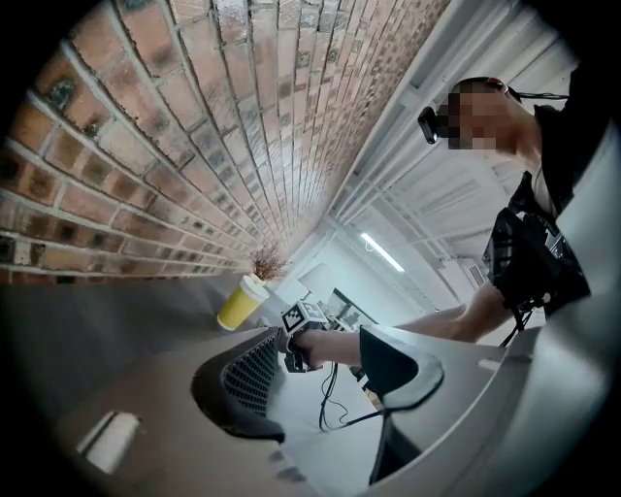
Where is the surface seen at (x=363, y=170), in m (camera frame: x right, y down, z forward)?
(0.800, -1.298, 2.173)

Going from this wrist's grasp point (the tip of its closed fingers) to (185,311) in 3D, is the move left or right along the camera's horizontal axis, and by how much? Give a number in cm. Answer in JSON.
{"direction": "left", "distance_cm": 28.0}

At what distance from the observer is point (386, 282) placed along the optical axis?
13.066 feet

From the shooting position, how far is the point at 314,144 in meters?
0.613

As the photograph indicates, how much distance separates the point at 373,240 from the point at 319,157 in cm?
221.9

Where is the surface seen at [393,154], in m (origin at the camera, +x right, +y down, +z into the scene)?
(0.857, -1.030, 1.320)

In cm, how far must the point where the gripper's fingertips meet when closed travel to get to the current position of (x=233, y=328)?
33.1

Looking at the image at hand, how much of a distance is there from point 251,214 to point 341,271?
3.510 m

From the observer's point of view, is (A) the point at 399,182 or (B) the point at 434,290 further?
(B) the point at 434,290

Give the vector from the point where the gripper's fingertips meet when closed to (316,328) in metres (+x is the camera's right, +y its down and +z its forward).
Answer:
(-0.003, 0.120, 0.187)

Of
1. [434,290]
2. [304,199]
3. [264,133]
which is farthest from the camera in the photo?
[434,290]

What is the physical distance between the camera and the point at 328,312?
3.881 metres

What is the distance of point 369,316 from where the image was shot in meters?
3.871

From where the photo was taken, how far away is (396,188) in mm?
2075

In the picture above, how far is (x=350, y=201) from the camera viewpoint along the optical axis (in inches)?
99.58

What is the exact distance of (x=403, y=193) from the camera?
80.67 inches

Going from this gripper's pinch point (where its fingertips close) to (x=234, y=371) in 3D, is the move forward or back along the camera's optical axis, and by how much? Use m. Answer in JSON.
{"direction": "back", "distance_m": 0.064}

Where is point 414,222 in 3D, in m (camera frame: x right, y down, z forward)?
(1.657, -0.439, 2.134)

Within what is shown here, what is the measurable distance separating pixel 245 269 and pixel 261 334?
4.148ft

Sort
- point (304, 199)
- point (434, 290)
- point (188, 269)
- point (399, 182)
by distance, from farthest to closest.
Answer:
point (434, 290)
point (399, 182)
point (304, 199)
point (188, 269)

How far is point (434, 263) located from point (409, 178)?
164.3 centimetres

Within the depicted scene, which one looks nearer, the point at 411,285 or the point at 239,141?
the point at 239,141

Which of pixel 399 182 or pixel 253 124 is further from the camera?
pixel 399 182

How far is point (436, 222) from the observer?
6.362 ft

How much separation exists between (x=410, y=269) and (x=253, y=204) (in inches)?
152.62

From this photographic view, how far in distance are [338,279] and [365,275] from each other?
0.799 m

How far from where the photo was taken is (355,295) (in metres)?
3.894
